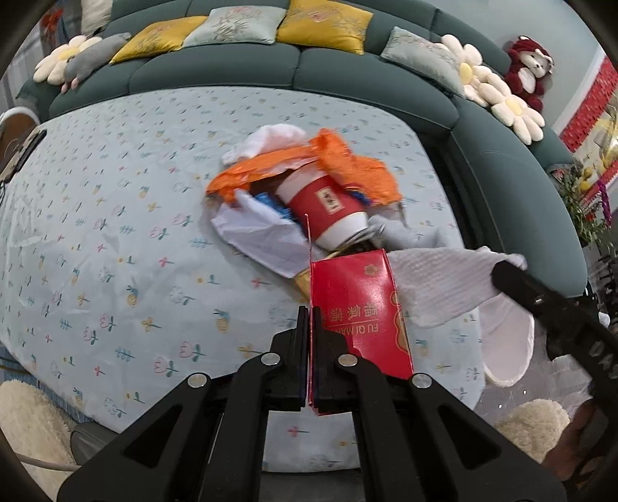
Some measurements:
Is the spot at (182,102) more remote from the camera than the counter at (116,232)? Yep.
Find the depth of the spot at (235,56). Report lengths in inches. Depth: 24.7 in.
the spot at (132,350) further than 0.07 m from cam Yep.
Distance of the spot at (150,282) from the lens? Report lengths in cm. Roughly 18.9 cm.
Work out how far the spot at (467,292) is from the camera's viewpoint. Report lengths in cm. Close to 12.4 cm.
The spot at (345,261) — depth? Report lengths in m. Roughly 0.144 m from the viewpoint.
